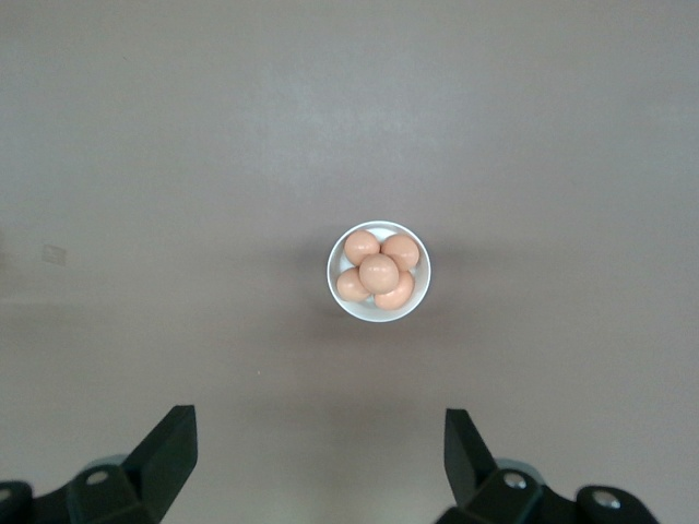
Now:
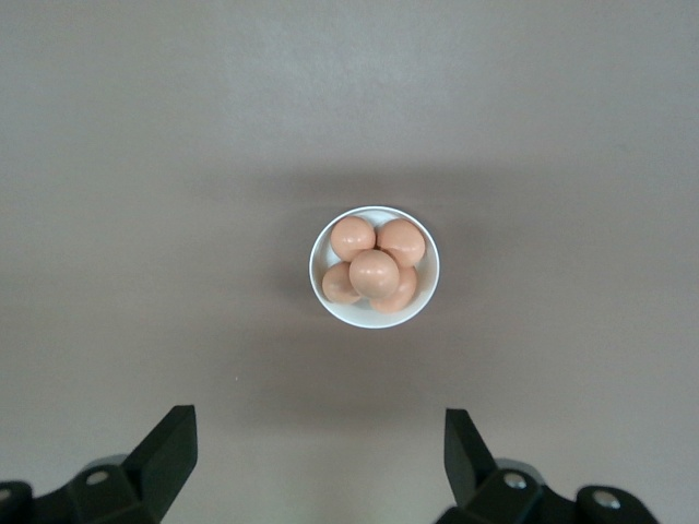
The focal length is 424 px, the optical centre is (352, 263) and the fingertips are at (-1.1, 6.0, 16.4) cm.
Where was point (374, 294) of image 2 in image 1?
[378, 289]
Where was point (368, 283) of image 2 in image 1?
[374, 278]
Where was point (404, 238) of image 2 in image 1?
[403, 247]
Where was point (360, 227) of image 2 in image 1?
[369, 238]
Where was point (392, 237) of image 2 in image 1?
[393, 246]
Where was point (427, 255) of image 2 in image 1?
[421, 263]
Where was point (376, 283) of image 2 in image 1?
[380, 279]
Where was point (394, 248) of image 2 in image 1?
[395, 254]
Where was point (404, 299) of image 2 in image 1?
[402, 298]
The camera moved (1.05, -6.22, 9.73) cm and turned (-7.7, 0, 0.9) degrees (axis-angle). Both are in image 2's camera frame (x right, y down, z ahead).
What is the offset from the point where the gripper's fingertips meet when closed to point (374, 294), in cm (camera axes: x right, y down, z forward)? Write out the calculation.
Same point in image 1: (378, 289)
Lens distortion: small
Corrected for the turn = (378, 289) rotated by (7.7, 0, -0.9) degrees = (378, 232)
Disparity in y = 232 − 294 = -62 px
Pixels from centre = 232 − 263 = -31 px
Depth = (focal length × move down − pixels from centre × move ahead) / disparity = (424 × (-6.22) − (-31) × 9.73) / (-62) = (-2637.28 − (-301.63)) / (-62) = -2335.65 / (-62) = 37.7 cm
Right of the camera = (x − centre x) × depth / focal length = (374 − 352) × 37.7 / 424 = 2.0 cm
Down from the camera = (y − centre y) × depth / focal length = (294 − 263) × 37.7 / 424 = 2.8 cm
Offset = (right, down, depth) − fingertips = (2.0, 2.8, 37.7) − (-1.1, 6.0, 16.4) = (3.1, -3.2, 21.3) cm
Between the fingers? no
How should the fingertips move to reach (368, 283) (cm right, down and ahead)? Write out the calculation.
Same point in image 1: (374, 278)
Lens distortion: small
Corrected for the turn = (374, 278) rotated by (7.7, 0, -0.9) degrees = (374, 221)
Disparity in y = 221 − 283 = -62 px
Pixels from centre = 221 − 263 = -42 px
Depth = (focal length × move down − pixels from centre × move ahead) / disparity = (424 × (-6.22) − (-42) × 9.73) / (-62) = (-2637.28 − (-408.66)) / (-62) = -2228.62 / (-62) = 35.9 cm
Right of the camera = (x − centre x) × depth / focal length = (368 − 352) × 35.9 / 424 = 1.4 cm
Down from the camera = (y − centre y) × depth / focal length = (283 − 263) × 35.9 / 424 = 1.7 cm
Offset = (right, down, depth) − fingertips = (1.4, 1.7, 35.9) − (-1.1, 6.0, 16.4) = (2.5, -4.3, 19.5) cm
Between the fingers? no
